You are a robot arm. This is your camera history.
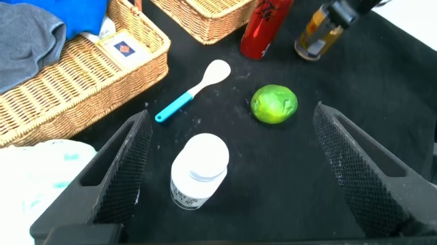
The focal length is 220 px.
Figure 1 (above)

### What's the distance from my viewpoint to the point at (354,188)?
93 mm

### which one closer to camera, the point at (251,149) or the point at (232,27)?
the point at (251,149)

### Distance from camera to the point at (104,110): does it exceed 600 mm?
no

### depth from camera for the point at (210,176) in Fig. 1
186 mm

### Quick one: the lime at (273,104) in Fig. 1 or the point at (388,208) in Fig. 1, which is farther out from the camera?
the lime at (273,104) in Fig. 1

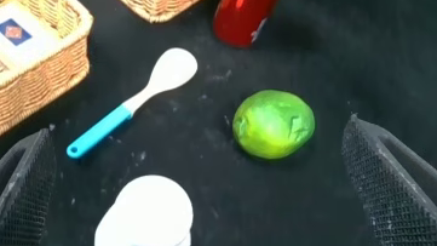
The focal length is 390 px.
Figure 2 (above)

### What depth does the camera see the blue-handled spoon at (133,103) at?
390 mm

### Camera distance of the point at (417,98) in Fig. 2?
521 mm

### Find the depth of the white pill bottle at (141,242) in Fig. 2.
185 mm

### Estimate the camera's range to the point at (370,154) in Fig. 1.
92 mm

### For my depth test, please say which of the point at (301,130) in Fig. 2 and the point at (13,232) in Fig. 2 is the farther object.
the point at (301,130) in Fig. 2

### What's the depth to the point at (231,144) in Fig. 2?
405 mm

